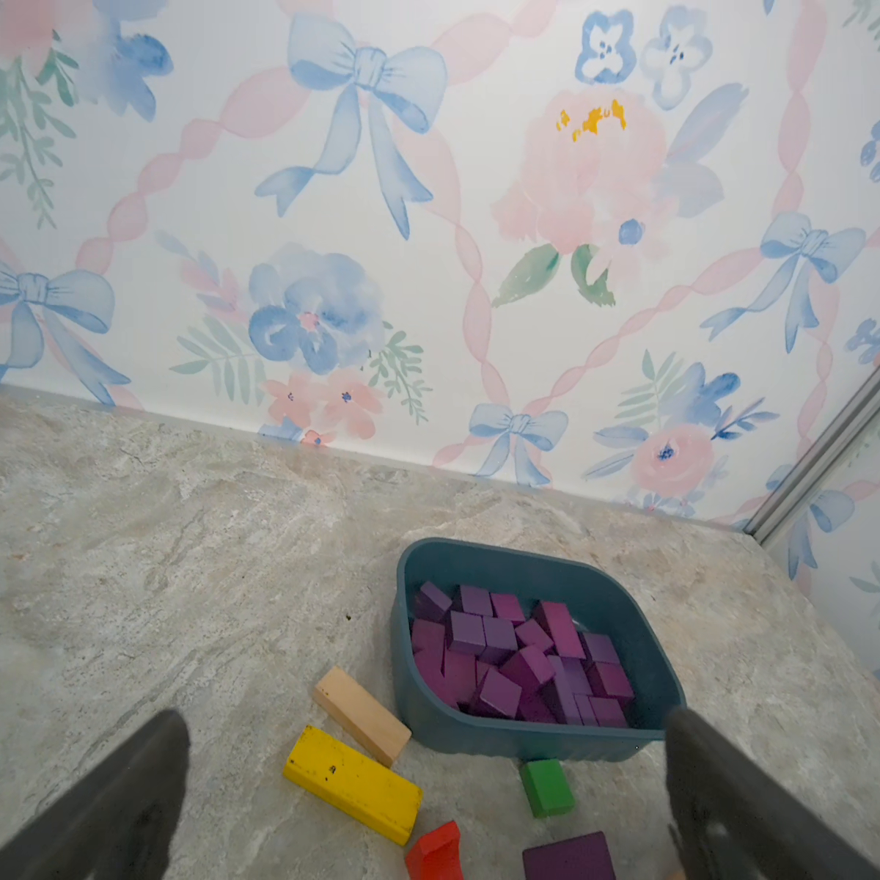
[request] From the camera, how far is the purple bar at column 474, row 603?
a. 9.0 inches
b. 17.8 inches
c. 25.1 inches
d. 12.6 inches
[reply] b. 17.8 inches
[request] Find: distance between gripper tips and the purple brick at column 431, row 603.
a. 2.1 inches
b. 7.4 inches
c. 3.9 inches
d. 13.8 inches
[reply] d. 13.8 inches
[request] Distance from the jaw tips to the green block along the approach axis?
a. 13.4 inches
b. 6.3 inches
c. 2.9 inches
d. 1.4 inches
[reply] b. 6.3 inches
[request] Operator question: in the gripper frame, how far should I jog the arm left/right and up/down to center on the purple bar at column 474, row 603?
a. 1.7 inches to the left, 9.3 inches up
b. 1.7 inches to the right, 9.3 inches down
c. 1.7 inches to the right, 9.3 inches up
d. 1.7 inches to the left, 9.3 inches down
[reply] b. 1.7 inches to the right, 9.3 inches down
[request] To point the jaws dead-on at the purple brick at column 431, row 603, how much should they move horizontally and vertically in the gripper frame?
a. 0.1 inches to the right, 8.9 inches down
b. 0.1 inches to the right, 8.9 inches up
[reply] a. 0.1 inches to the right, 8.9 inches down
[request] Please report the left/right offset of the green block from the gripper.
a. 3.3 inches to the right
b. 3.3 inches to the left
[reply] a. 3.3 inches to the right
